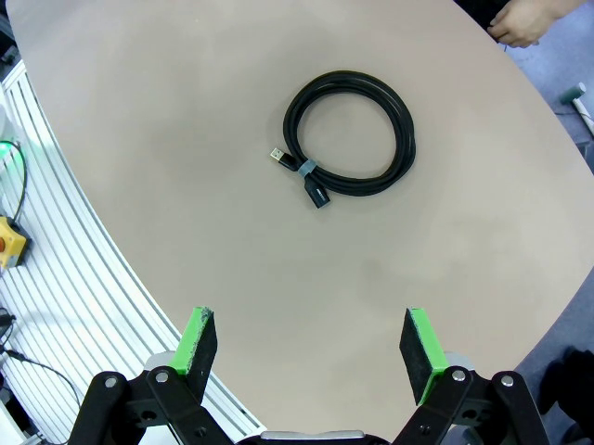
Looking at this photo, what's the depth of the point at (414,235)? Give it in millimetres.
372
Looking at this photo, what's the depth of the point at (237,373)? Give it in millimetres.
368
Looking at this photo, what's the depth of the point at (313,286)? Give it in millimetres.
371
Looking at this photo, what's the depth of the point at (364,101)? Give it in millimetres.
382
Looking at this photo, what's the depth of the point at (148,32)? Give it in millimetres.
394
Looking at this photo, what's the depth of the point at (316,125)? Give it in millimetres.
381
